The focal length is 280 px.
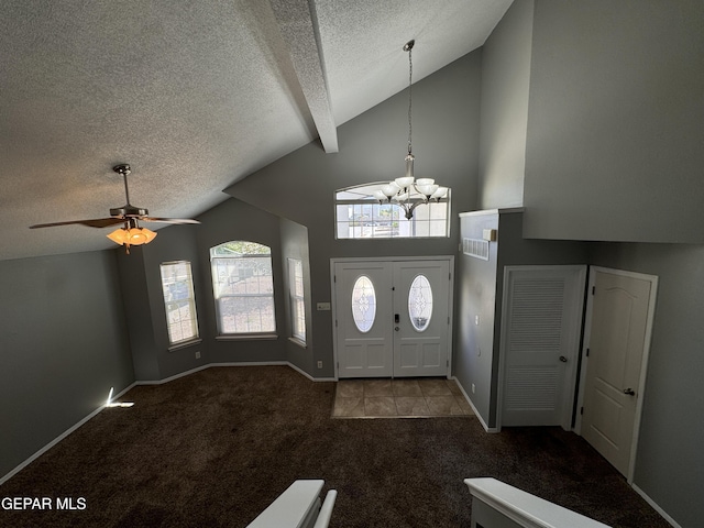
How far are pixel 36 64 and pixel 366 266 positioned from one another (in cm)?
375

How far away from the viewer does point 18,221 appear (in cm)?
244

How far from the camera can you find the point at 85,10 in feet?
3.88

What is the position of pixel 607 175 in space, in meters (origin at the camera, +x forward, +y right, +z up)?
(2.20, 2.00, 0.69)

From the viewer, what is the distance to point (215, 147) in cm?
289

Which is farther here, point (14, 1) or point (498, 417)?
point (498, 417)

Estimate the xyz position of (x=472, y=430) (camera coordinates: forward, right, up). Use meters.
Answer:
(3.48, 1.49, -2.06)

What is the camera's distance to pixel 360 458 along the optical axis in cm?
311

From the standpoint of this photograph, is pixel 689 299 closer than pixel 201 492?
Yes

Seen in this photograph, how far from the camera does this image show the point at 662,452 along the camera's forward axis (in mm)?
2379

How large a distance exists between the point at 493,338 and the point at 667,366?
137cm

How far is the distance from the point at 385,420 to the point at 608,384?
8.24 feet

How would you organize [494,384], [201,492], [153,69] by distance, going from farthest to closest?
[494,384] > [201,492] > [153,69]

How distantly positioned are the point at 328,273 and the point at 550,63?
3.57 meters

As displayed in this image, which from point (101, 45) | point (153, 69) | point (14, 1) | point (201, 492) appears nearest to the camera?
point (14, 1)

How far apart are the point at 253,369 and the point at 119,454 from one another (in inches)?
84.8

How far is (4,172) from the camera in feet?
5.91

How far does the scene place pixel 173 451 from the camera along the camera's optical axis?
3281 mm

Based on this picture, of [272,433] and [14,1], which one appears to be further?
[272,433]

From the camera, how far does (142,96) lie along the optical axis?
1781mm

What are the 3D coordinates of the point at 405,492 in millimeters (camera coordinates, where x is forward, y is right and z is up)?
(2691, 511, -2187)

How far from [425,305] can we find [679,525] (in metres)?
3.08

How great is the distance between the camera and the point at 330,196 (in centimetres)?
434
